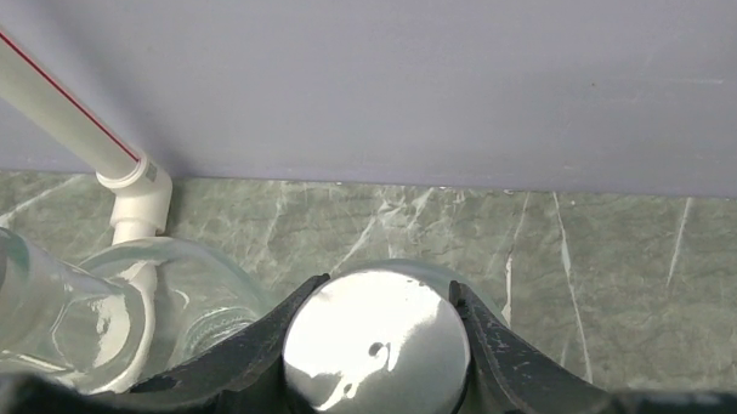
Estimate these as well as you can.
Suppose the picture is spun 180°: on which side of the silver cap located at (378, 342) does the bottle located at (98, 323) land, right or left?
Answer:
right
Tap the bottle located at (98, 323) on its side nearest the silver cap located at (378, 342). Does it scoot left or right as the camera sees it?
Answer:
left
